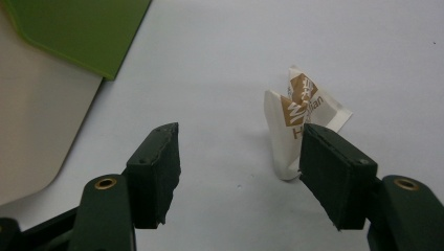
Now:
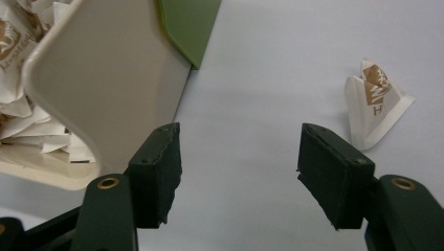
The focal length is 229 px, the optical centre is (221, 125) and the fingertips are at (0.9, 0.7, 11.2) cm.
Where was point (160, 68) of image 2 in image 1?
[30, 85]
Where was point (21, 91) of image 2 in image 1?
out of view
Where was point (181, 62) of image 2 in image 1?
[85, 72]
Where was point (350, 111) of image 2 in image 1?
[271, 132]
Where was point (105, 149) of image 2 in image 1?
out of view
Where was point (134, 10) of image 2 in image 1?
out of view
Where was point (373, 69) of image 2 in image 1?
[300, 79]
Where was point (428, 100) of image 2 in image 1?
[366, 114]
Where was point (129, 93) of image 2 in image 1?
out of view
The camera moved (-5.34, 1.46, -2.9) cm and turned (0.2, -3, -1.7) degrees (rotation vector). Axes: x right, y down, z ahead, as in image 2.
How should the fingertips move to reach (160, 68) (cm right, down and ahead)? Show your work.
Match in image 1: (30, 85)
Lens distortion: small
Without the rotation = (30, 85) rotated by (-0.2, 3, 1.7) degrees = (51, 82)
Disparity in x = 51 - 160 = -109 px
Pixels from centre = 51 - 221 = -170 px
Depth = (focal length × move right - pixels from centre × move ahead) / disparity = (229 × (-5.34) - (-170) × (-2.9)) / (-109) = (-1222.86 - 493) / (-109) = -1715.86 / (-109) = 15.7 cm
Right of the camera = (x - centre x) × depth / focal length = (160 - 221) × 15.7 / 229 = -4.2 cm
Down from the camera = (y - centre y) × depth / focal length = (68 - 125) × 15.7 / 229 = -3.9 cm
From the fingertips = (right, down, depth) - fingertips = (-4.2, -3.9, 15.7) - (0.9, 0.7, 11.2) = (-5.1, -4.6, 4.5) cm
Between the fingers? no
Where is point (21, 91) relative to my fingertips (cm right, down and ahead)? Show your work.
Match in image 1: out of view, so can't triangulate
Depth ≈ 13.8 cm
Right of the camera ≈ -12.2 cm
Down from the camera ≈ -2.1 cm
From the fingertips = (right, down, depth) - fingertips = (-12.2, -2.1, 13.8) - (0.9, 0.7, 11.2) = (-13.1, -2.8, 2.6) cm
Between the fingers? no
